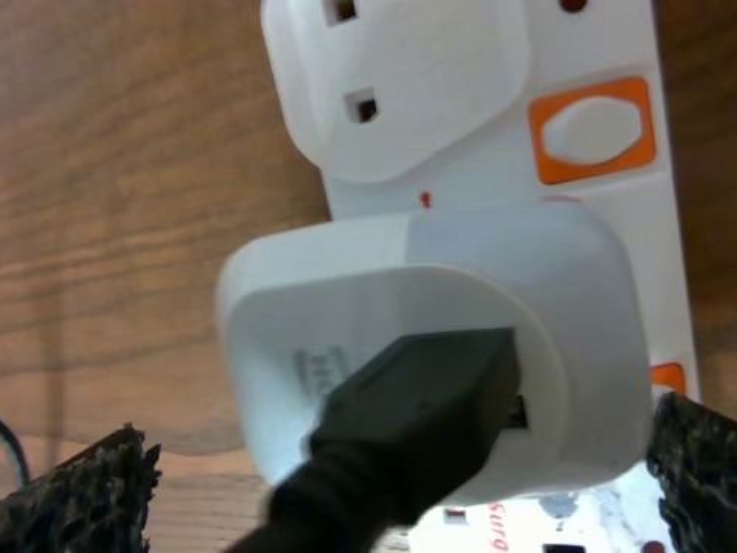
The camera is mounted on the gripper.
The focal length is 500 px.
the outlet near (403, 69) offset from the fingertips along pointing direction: 2.5 cm
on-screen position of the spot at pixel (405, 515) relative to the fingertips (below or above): below
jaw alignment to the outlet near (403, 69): right 0.4 cm, up 6.7 cm
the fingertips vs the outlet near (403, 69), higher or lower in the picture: lower
